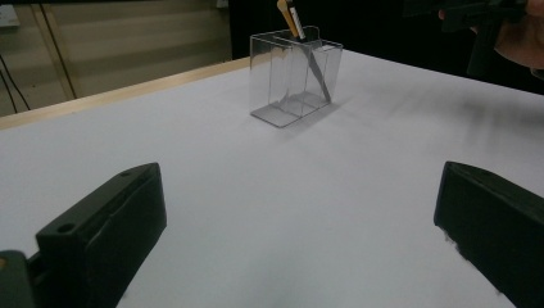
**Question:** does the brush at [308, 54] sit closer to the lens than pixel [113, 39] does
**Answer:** yes

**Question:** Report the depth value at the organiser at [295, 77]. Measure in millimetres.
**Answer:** about 326 millimetres

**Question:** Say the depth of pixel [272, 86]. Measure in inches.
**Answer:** about 13 inches

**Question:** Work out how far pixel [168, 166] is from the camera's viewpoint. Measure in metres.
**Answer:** about 0.27 metres

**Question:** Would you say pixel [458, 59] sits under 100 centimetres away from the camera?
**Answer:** yes

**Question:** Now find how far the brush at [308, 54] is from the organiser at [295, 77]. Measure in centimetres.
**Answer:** about 3 centimetres

